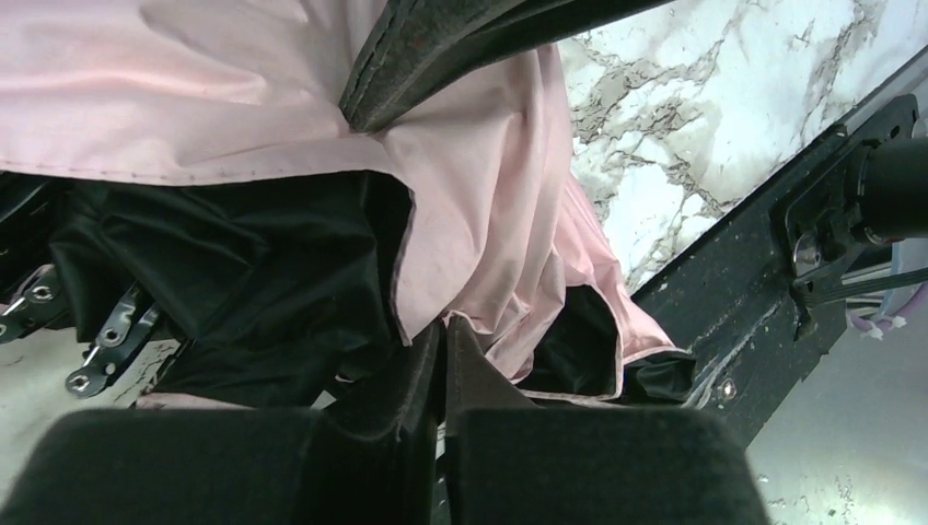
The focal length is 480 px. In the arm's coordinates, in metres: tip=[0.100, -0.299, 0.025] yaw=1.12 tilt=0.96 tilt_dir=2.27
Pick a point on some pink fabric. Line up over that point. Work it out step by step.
Pink fabric: pixel (165, 92)
Spot straight below the gripper: (423, 321)
Error right in the image ≈ -0.073 m
Error up in the image ≈ 0.049 m
Image right, in the arm's axes = (cos(yaw), sin(yaw)) = (cos(1.12), sin(1.12)) = (0.436, 0.900)
Image up, in the arm's axes = (-sin(yaw), cos(yaw)) = (-0.900, 0.436)
Move = error right * image right + error up * image up = -0.073 * (0.436, 0.900) + 0.049 * (-0.900, 0.436) = (-0.076, -0.044) m
Goal = tip + move = (0.100, -0.299) + (-0.076, -0.044) = (0.024, -0.343) m
Length of the move = sqrt((-0.076)^2 + (-0.044)^2) = 0.088 m
Lined up already (within 0.02 m)? 0.088 >= 0.02, so no
